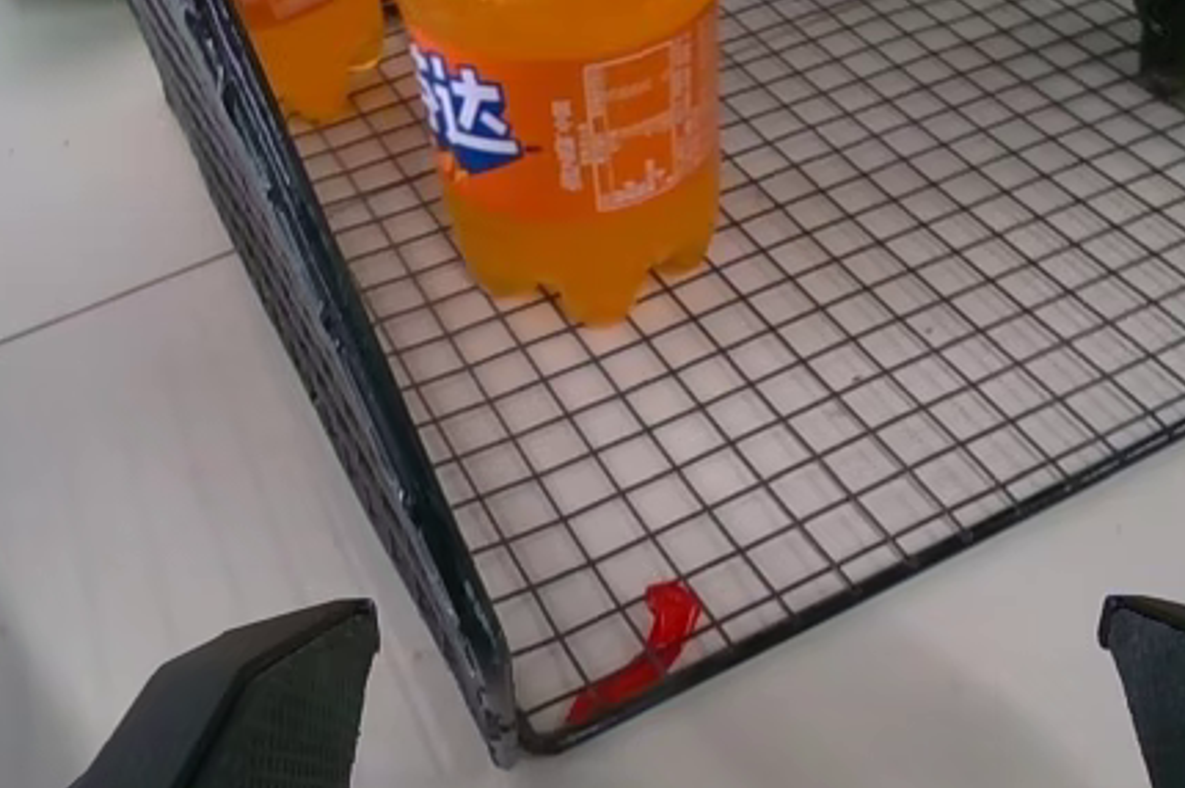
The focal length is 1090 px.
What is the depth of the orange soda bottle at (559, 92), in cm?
21.7
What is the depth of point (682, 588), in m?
0.202
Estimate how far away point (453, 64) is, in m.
0.204
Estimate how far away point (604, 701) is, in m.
0.188
